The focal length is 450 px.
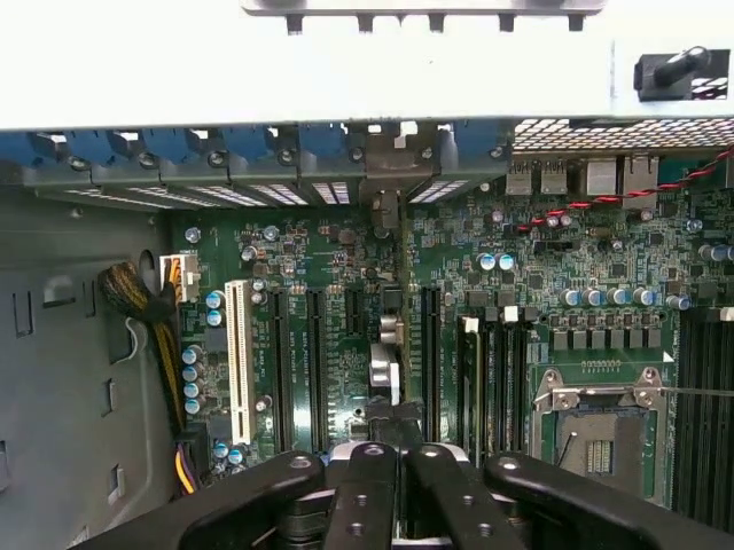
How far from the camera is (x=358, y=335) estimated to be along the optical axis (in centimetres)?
24.5

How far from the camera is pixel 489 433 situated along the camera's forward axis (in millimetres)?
250

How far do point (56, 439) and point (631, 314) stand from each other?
0.27 meters

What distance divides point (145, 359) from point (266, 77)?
0.577ft

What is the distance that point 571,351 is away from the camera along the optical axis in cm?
24.8

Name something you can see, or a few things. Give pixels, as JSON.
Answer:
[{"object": "gpu", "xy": [390, 344]}]

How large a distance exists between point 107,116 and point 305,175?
2.18 inches

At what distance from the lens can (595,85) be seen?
0.09 m

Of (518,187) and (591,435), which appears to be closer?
(518,187)

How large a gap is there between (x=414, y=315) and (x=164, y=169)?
150 millimetres

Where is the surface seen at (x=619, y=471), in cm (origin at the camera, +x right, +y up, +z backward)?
(14.4, -10.8, -25.3)

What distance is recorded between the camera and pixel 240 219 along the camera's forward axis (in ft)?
0.79

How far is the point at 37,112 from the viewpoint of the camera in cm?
8.9

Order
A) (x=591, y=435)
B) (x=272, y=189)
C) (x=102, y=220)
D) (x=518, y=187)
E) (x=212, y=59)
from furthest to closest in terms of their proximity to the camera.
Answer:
(x=591, y=435)
(x=518, y=187)
(x=102, y=220)
(x=272, y=189)
(x=212, y=59)

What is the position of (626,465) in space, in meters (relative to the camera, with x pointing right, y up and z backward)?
(0.148, -0.105, -0.253)

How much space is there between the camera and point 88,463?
17.4 cm

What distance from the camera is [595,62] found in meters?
0.09

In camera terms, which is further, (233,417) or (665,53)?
(233,417)
